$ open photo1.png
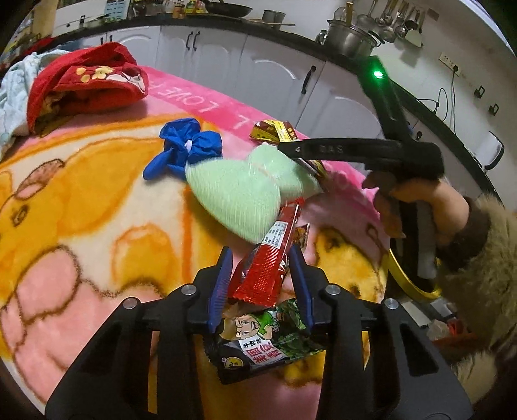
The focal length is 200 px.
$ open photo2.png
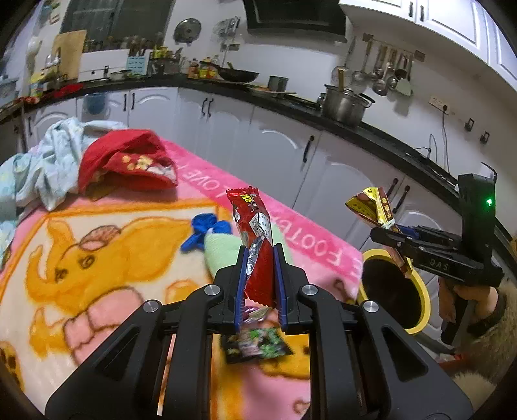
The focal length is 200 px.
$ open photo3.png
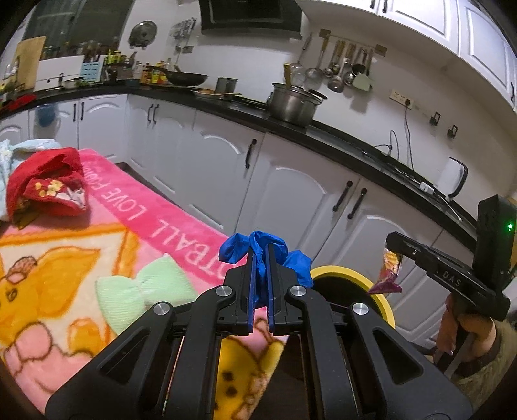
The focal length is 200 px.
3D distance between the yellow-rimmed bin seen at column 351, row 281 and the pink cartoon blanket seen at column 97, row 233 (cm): 58.8
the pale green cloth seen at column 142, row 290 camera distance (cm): 19.7
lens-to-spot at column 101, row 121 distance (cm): 102.6
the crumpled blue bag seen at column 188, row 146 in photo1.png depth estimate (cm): 18.3
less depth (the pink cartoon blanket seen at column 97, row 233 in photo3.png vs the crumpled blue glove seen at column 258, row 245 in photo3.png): crumpled blue glove
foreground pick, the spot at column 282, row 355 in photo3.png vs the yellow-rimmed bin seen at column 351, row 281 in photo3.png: spot at column 282, row 355 in photo3.png
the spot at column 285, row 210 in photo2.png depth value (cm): 45.2
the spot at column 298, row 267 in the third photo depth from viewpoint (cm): 12.9
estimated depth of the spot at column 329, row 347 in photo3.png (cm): 4.8
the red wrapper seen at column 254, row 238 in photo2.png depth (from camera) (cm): 12.0
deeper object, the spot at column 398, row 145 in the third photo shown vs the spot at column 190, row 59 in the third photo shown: spot at column 190, row 59 in the third photo shown
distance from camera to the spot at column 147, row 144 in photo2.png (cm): 36.9
